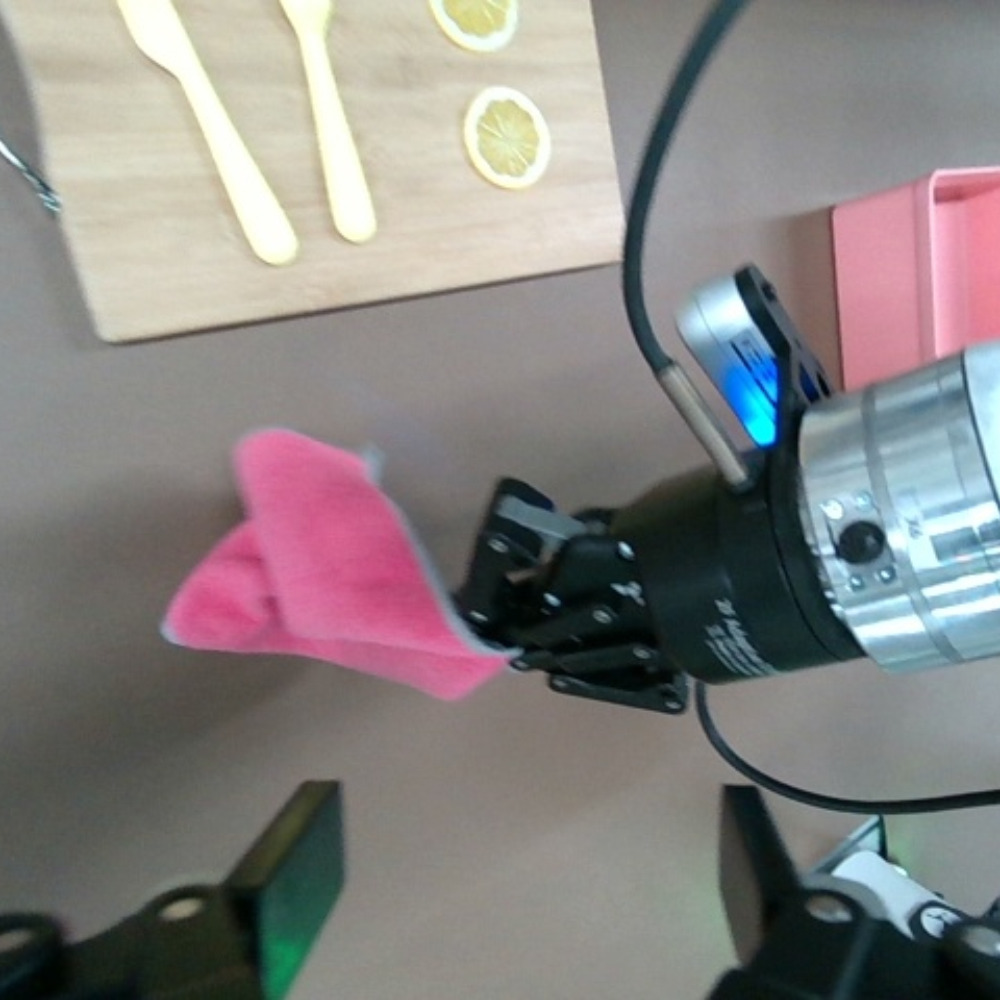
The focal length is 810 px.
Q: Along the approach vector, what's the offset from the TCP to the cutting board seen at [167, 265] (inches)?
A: Approx. 10.1 inches.
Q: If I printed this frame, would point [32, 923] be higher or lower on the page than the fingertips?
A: Lower.
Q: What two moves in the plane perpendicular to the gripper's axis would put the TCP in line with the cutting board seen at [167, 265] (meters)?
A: Left by 0.201 meters; up by 0.164 meters.
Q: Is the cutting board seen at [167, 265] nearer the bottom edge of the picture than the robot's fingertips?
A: No.
